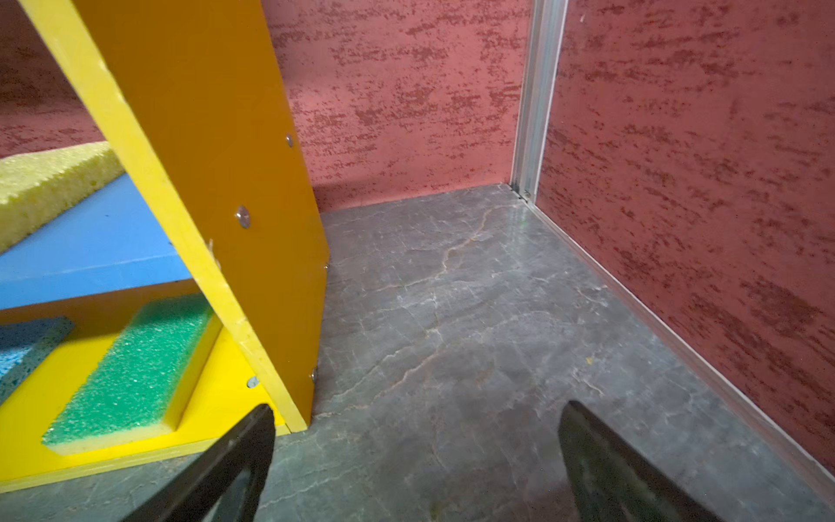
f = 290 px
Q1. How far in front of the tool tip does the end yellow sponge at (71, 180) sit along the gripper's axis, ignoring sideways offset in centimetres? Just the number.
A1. 10.4

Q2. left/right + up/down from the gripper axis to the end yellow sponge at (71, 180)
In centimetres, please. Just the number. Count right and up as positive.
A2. (-18.9, 4.8)

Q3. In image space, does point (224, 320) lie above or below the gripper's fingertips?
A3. above

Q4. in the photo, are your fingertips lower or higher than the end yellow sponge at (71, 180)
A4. lower

